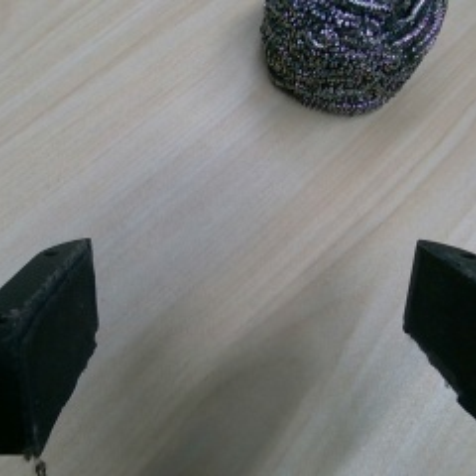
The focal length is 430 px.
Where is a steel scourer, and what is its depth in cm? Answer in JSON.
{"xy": [354, 48], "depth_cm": 12.7}
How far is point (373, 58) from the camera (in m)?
0.128
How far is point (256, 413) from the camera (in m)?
0.124
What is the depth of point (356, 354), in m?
0.130
